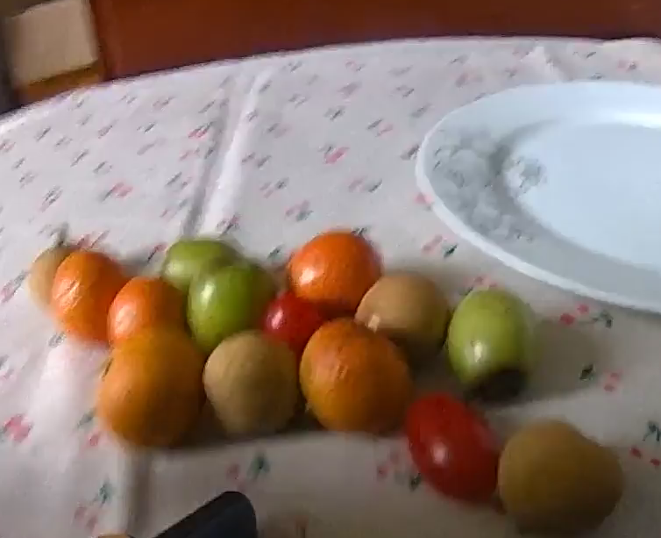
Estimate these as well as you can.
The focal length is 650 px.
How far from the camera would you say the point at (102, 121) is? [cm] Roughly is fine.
The camera is 41 centimeters from the point at (102, 121).
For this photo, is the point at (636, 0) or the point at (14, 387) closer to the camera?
The point at (14, 387) sits closer.
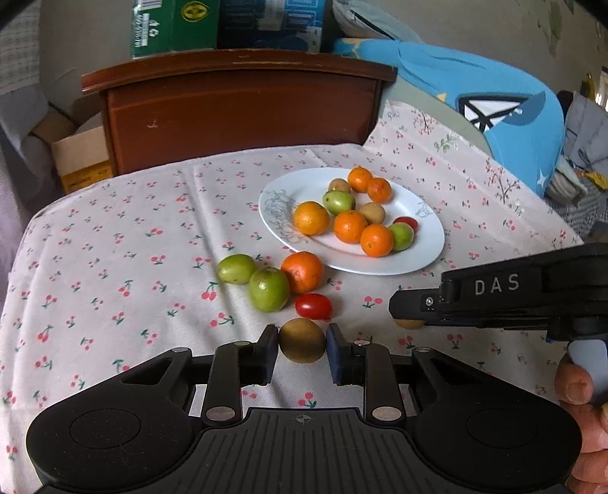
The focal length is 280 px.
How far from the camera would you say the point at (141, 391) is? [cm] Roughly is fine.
The camera is 6 centimeters from the point at (141, 391).
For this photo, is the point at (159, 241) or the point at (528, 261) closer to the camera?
The point at (528, 261) sits closer.
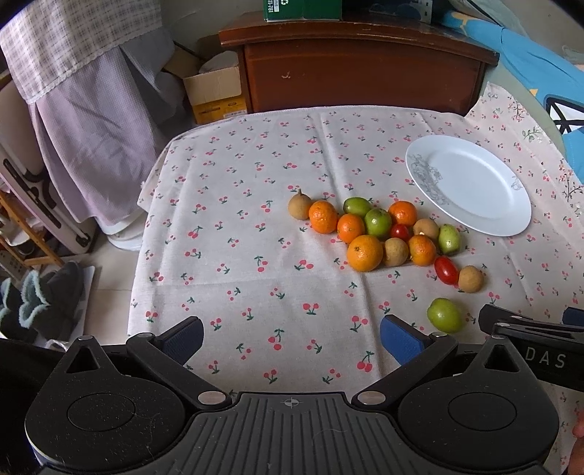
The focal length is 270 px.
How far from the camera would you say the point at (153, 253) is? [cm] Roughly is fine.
The camera is 28 centimeters from the point at (153, 253).
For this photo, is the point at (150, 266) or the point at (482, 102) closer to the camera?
The point at (150, 266) sits closer.
